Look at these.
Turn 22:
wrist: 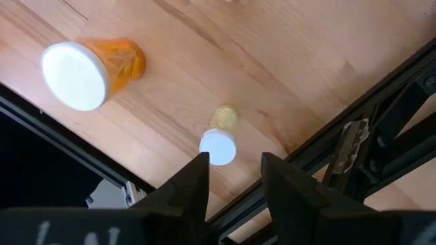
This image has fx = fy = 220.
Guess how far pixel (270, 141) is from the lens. 21.4 centimeters.
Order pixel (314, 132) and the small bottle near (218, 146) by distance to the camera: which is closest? The small bottle near (218, 146).
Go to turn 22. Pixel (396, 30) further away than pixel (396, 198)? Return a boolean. False
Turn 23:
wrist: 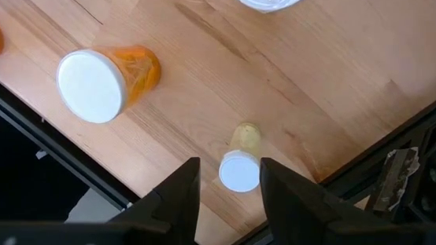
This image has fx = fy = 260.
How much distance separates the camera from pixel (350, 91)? 18.7 centimeters.
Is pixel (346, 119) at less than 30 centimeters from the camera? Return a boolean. True
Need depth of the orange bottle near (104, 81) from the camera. 14.2 centimeters.
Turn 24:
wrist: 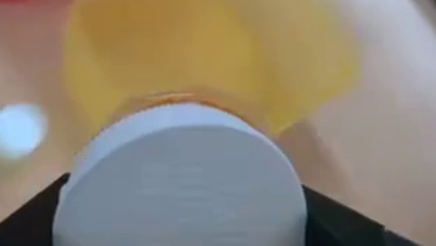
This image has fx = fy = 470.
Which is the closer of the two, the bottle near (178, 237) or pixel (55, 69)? The bottle near (178, 237).
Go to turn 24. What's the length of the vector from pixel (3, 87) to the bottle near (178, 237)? 24.6 centimeters.
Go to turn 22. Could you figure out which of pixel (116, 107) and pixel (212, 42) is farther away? Pixel (116, 107).
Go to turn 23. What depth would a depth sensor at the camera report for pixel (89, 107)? 15.0 centimeters.
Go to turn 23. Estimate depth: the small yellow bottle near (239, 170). 15.4 centimeters.
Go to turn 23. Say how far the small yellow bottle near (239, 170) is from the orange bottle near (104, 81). 9.4 centimeters.
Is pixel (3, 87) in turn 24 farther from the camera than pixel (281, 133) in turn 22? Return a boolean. True
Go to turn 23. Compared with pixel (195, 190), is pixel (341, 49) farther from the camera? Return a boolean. True
